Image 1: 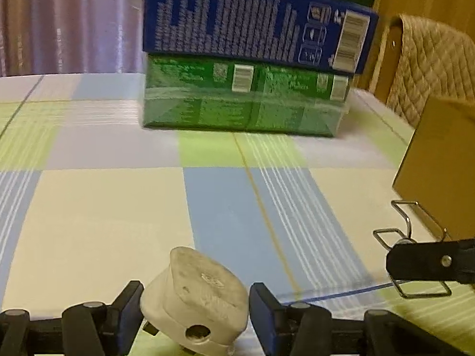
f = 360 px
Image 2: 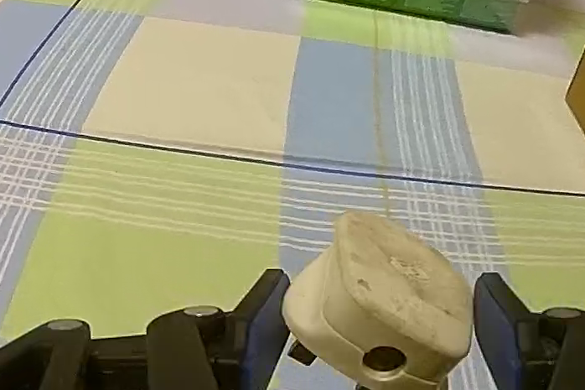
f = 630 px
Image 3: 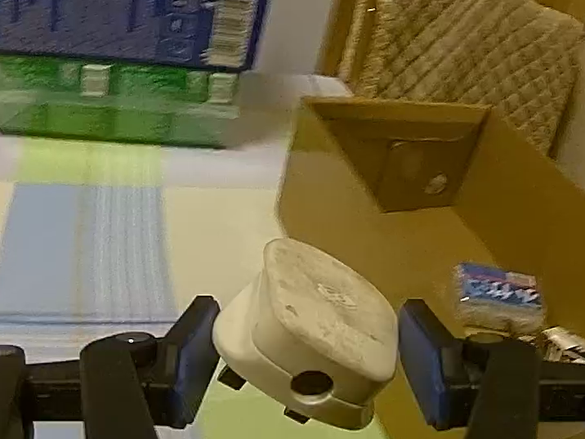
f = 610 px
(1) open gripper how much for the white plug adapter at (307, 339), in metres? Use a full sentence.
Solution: Side to side, the width of the white plug adapter at (307, 339) is about 0.040 m.
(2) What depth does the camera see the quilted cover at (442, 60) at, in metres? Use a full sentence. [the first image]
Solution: The range from the camera to the quilted cover at (442, 60) is 0.590 m.
